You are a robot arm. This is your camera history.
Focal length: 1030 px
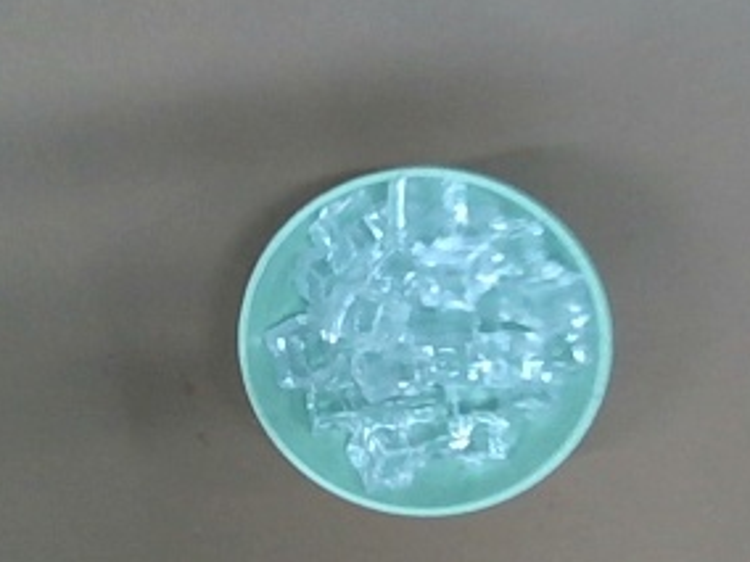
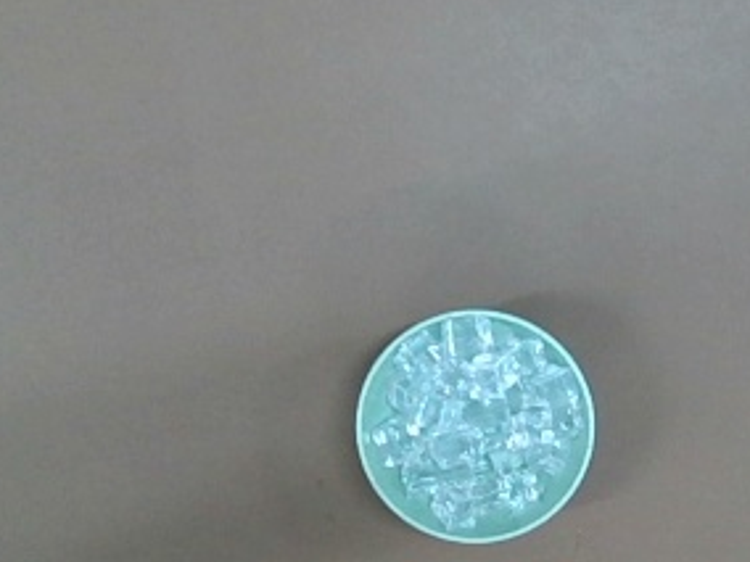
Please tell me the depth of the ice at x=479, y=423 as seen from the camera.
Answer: around 58.8 centimetres
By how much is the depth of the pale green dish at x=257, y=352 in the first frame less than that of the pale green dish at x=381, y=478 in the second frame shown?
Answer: 21.0 centimetres
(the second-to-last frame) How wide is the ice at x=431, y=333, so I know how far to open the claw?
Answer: around 11.4 centimetres
